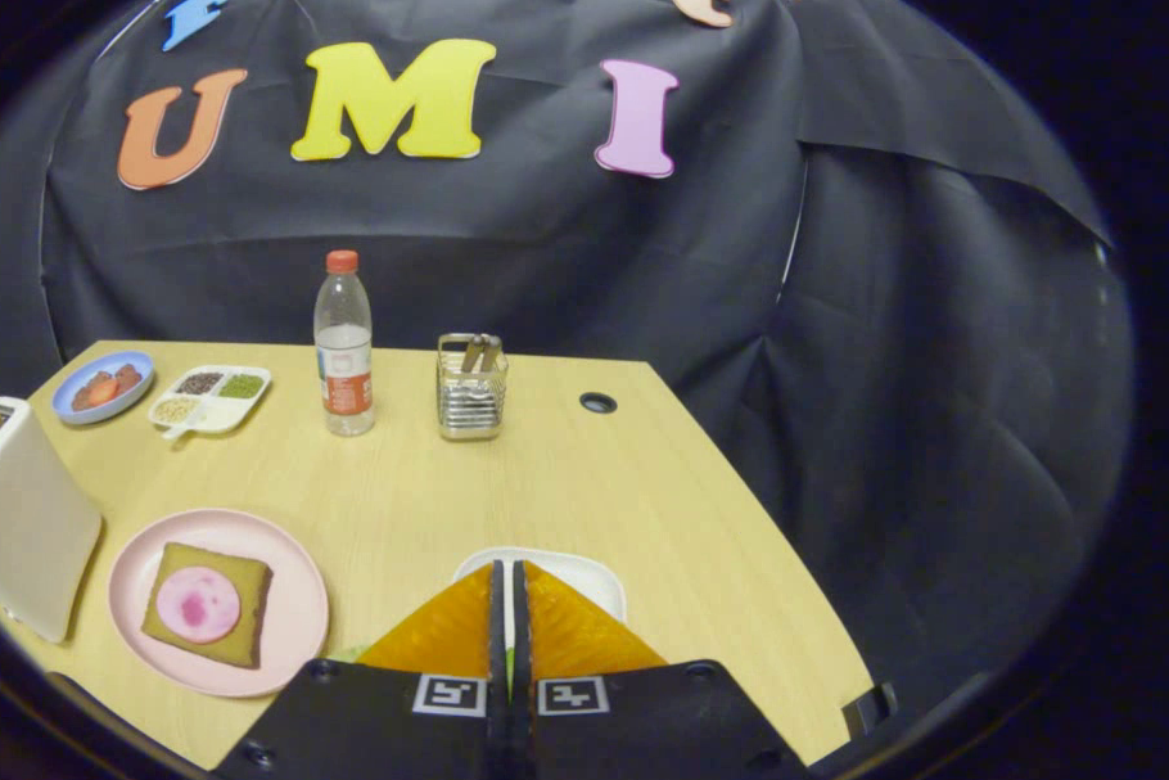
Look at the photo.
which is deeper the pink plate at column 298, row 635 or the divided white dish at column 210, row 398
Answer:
The divided white dish.
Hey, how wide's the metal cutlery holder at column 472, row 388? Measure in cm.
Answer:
7.8 centimeters.
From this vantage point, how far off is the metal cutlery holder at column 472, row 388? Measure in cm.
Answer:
47.1 centimeters.
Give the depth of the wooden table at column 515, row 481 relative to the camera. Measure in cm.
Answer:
43.4 centimeters.
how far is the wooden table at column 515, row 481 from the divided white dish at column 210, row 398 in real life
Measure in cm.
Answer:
42.7 centimeters.
